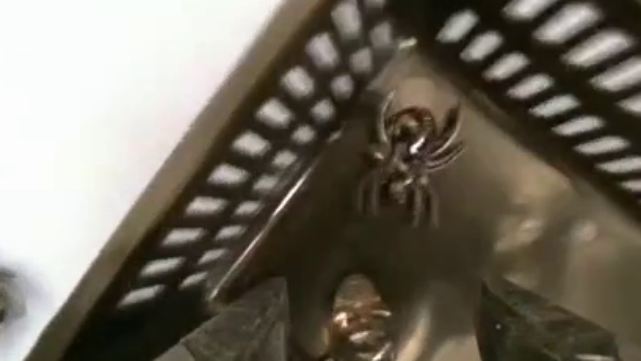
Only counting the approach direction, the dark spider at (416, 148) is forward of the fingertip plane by 3.0 centimeters.
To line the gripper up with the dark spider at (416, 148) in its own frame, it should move 1.2 centimeters to the right and 2.7 centimeters up.
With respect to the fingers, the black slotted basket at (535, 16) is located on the right.
